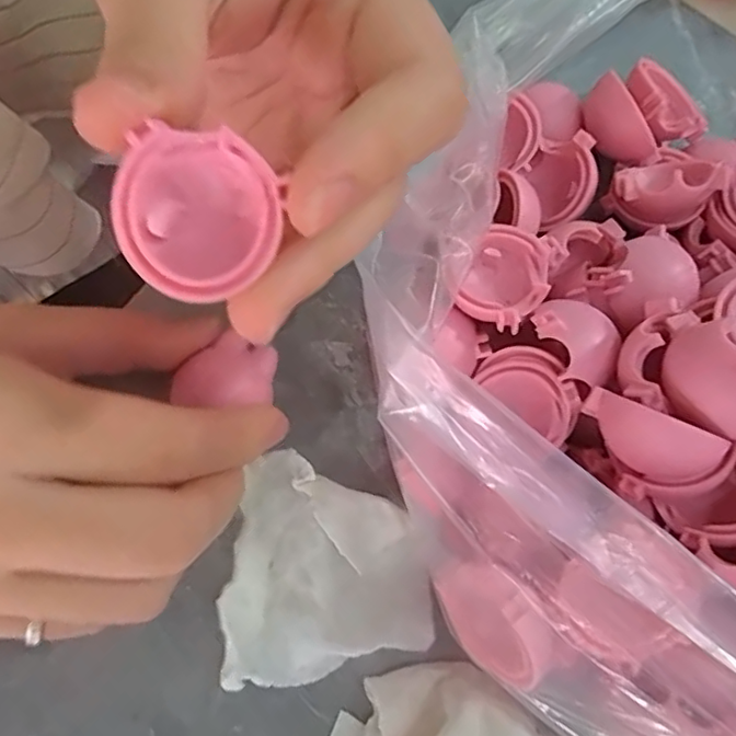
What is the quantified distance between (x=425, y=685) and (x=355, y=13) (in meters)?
0.169

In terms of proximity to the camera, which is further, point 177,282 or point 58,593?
point 58,593

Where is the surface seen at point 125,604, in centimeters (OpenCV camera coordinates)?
(-5.7, 5.5, 14.6)

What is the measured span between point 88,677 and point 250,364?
10.0 cm

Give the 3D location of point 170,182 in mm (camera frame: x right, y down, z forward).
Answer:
(-36, -34, 113)

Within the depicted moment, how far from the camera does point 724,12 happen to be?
0.230 m

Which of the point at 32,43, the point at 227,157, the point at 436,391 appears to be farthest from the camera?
the point at 32,43

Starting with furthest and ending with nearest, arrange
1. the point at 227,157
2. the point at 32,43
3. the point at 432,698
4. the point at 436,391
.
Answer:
the point at 32,43
the point at 432,698
the point at 436,391
the point at 227,157

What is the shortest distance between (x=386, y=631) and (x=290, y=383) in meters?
0.078

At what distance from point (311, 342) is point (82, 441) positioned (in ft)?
0.269

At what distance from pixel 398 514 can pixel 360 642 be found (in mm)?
37

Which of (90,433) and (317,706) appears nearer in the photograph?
(90,433)

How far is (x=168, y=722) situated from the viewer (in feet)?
0.577

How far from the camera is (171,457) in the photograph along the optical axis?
0.146 m

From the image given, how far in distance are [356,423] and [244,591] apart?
0.193 feet

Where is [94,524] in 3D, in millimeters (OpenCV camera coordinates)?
(-59, 34, 134)

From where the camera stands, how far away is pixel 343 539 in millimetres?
179

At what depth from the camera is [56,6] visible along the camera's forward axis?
21.0cm

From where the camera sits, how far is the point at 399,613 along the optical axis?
0.593ft

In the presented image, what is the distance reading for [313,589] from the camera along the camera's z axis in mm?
178

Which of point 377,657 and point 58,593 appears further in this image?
point 377,657

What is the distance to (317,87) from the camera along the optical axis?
0.478ft

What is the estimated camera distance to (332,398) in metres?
0.197
